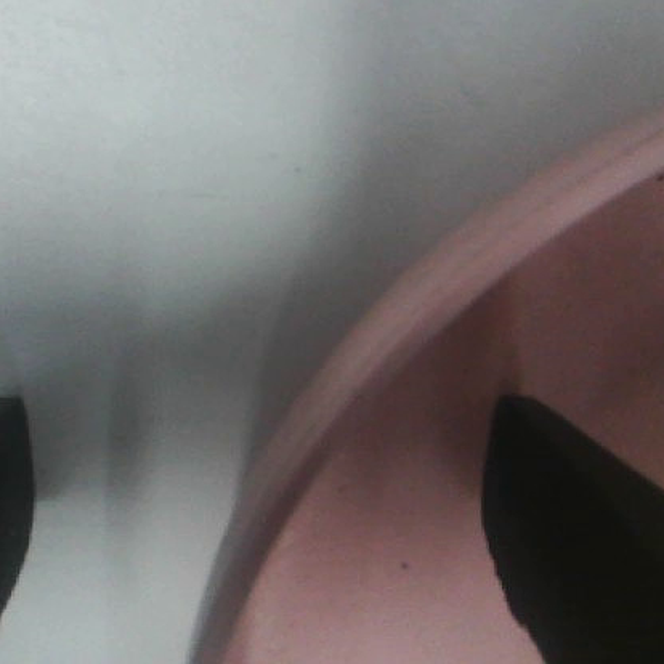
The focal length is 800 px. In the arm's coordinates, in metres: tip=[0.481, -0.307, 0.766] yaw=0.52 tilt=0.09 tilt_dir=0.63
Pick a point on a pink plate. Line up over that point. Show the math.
Pink plate: pixel (608, 279)
Where the gripper would land: (255, 452)
Gap right in the image ≈ 0.050 m
Gap up in the image ≈ 0.028 m
Image right, in the arm's axes = (cos(yaw), sin(yaw)) = (cos(0.52), sin(0.52)) = (0.868, 0.497)
Image up, in the arm's axes = (-sin(yaw), cos(yaw)) = (-0.497, 0.868)
Move = gap right × image right + gap up × image up = 0.050 × (0.868, 0.497) + 0.028 × (-0.497, 0.868) = (0.029, 0.049) m
Goal = tip + move = (0.481, -0.307) + (0.029, 0.049) = (0.510, -0.258) m
Distance to move = √(0.029² + 0.049²) = 0.057 m
Already lined up (within 0.02 m)? 0.057 ≥ 0.02, so no
